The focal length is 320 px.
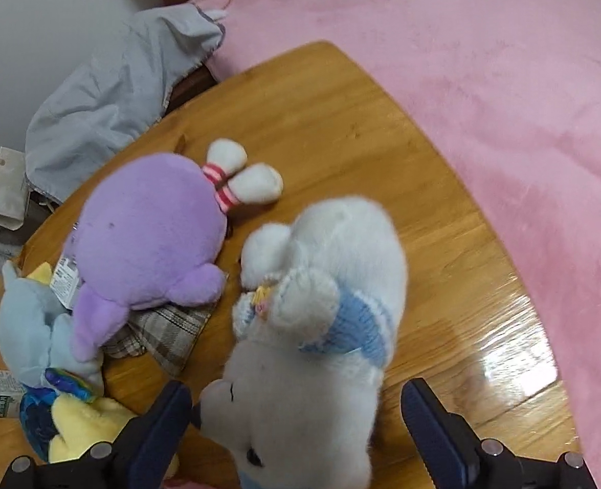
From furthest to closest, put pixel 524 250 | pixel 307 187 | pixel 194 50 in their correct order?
pixel 194 50
pixel 524 250
pixel 307 187

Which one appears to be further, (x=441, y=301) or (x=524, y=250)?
(x=524, y=250)

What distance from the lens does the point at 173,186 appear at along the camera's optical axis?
15.3 cm

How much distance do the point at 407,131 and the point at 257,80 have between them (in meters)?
0.143

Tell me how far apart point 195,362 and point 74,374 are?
0.268 ft

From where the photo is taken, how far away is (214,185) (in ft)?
0.573

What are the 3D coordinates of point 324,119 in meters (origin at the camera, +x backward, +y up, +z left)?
(-0.210, 0.088, -0.016)

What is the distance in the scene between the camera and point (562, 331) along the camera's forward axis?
0.645ft

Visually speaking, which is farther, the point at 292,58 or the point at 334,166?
the point at 292,58

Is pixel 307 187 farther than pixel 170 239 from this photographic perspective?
Yes

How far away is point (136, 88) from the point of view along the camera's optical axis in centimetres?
52.0

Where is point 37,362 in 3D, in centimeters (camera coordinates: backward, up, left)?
(-14.2, -6.8, 17.4)

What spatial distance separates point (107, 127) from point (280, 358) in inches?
25.46

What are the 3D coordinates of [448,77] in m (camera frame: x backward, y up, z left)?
(-0.331, 0.221, -0.185)

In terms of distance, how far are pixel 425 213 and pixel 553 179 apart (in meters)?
0.223

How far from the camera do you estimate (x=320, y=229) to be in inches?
3.81

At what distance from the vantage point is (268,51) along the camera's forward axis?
43.7cm

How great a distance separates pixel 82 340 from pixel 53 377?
0.036m

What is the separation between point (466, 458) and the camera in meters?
0.055

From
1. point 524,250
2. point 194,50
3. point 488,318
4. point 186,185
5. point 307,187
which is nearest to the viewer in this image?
point 488,318

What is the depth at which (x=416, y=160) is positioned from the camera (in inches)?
6.99

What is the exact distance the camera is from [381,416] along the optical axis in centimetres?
12.8

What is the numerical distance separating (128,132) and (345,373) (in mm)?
650
